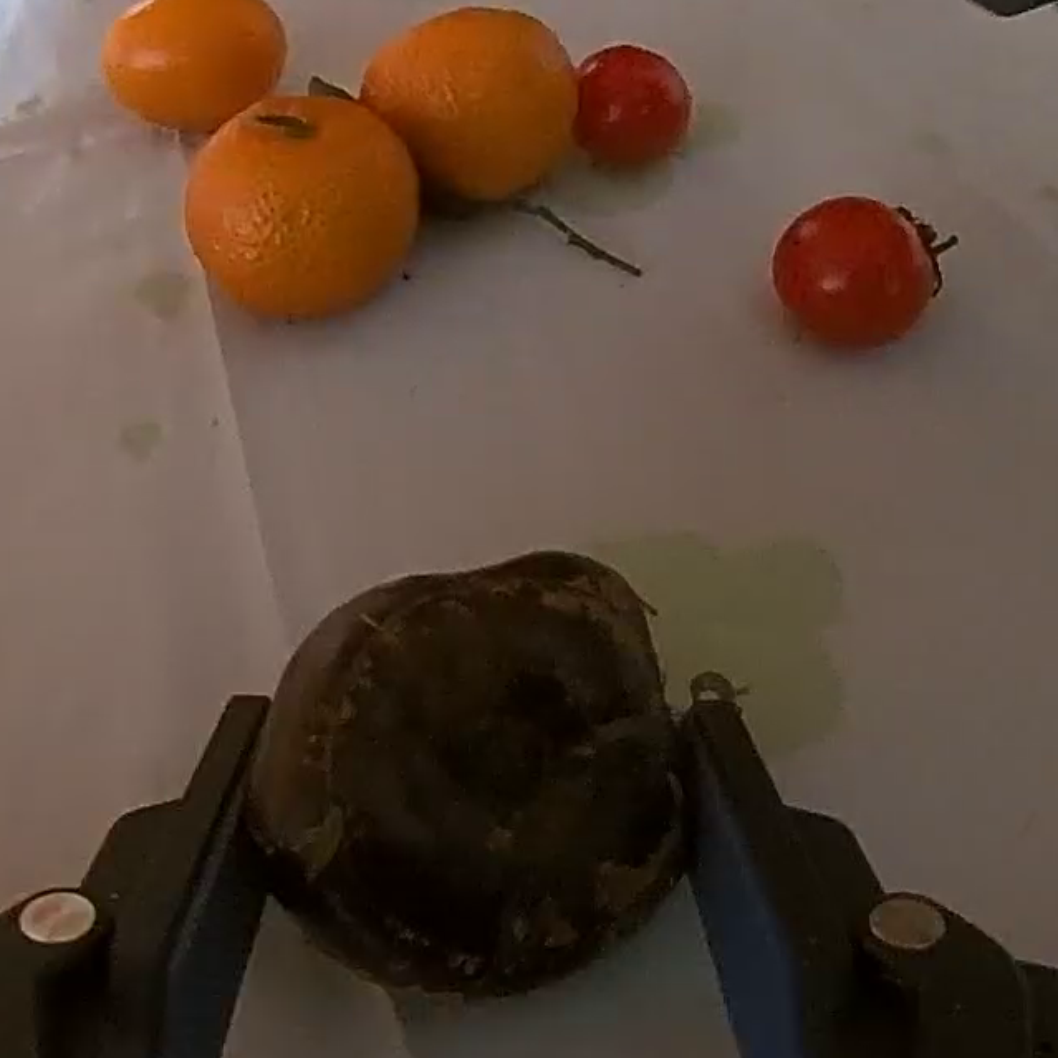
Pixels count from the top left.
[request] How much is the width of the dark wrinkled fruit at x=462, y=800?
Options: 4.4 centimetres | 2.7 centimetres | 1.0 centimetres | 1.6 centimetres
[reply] 4.4 centimetres
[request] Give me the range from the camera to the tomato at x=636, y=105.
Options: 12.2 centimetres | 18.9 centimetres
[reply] 18.9 centimetres
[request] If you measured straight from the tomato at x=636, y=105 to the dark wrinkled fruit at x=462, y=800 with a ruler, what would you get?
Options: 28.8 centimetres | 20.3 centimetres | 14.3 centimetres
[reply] 14.3 centimetres
